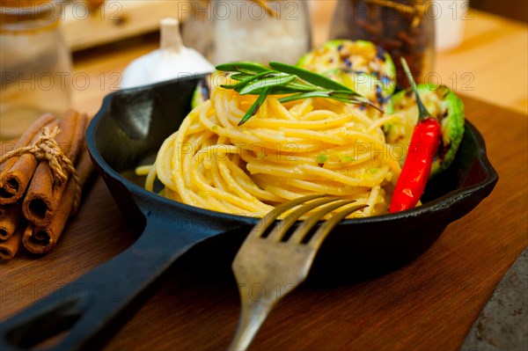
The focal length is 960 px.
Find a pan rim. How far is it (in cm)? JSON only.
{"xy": [414, 212], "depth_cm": 33.1}
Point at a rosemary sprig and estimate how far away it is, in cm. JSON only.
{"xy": [285, 85], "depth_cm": 38.2}
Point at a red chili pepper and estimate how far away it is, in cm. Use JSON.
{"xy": [417, 157], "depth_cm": 39.3}
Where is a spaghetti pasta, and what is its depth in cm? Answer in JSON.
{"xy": [275, 156], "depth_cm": 37.9}
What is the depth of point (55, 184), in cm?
38.7
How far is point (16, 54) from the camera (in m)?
0.53
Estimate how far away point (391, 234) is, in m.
0.34
